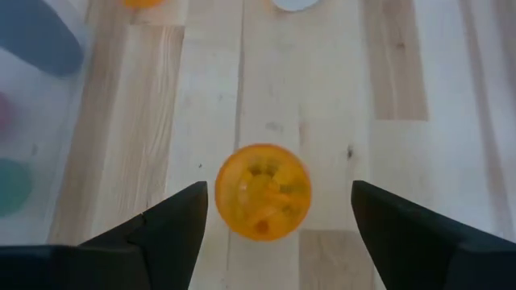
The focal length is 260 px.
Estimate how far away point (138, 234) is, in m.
0.06
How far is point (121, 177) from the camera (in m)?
0.18
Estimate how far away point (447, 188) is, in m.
0.17
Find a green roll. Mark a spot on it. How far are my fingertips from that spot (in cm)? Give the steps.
Where the fingertips would meet: at (283, 193), depth: about 11.0 cm
Green roll: at (14, 176), depth: about 17.7 cm
Forward = object depth - fingertip depth = 17.7 - 11.0 = 6.7 cm
Right of the fingertips: about -17.8 cm
Down from the fingertips: about 0.1 cm
Straight-line distance = sqrt(forward^2 + right^2 + down^2) = sqrt(6.7^2 + (-17.8)^2 + 0.1^2) = 19.0 cm
